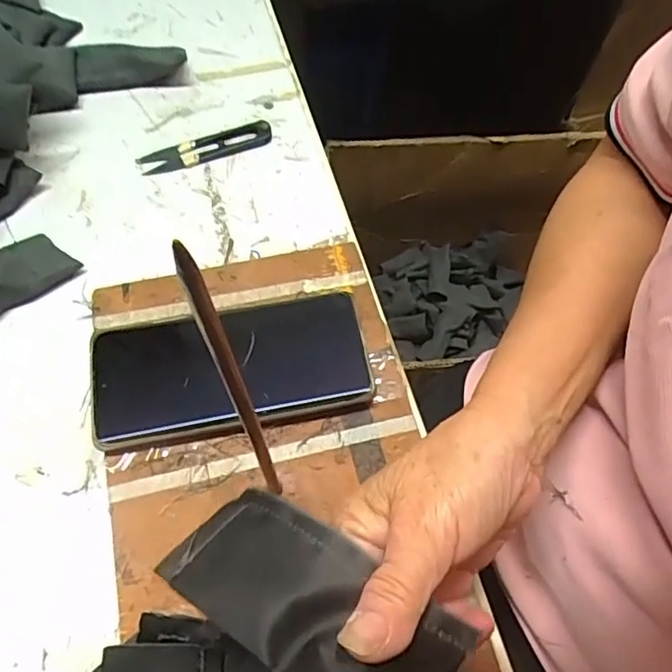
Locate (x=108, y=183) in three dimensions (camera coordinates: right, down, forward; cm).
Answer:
(-16.7, -11.2, 42.5)

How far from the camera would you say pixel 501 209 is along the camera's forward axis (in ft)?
3.073

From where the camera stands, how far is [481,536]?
0.729 ft

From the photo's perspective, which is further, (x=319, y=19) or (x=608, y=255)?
(x=319, y=19)

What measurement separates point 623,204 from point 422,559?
0.677 ft

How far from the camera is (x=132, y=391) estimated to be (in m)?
0.332

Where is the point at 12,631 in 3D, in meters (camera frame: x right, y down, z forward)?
(-0.164, 0.150, 0.294)

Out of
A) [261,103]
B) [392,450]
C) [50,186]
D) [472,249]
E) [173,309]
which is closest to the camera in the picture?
[392,450]

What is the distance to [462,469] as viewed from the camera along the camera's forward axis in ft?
0.737

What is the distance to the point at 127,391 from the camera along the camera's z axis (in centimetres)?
33.2

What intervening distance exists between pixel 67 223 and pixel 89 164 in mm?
56

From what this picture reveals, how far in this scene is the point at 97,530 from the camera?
0.318 m

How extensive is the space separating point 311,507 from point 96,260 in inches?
8.73

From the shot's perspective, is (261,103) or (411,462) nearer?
(411,462)

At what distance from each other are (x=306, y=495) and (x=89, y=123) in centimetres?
33.3

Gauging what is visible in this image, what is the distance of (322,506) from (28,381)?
19.6 centimetres

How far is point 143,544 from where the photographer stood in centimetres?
30.4

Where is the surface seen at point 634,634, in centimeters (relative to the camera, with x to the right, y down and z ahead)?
(14.0, 13.9, 27.1)

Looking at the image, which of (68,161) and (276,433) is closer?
(276,433)

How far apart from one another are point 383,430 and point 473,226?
0.714 metres

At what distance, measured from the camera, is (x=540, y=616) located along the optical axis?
320 mm

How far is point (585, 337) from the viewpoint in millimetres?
276

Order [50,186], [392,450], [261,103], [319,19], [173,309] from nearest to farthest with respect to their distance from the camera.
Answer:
[392,450], [173,309], [50,186], [261,103], [319,19]
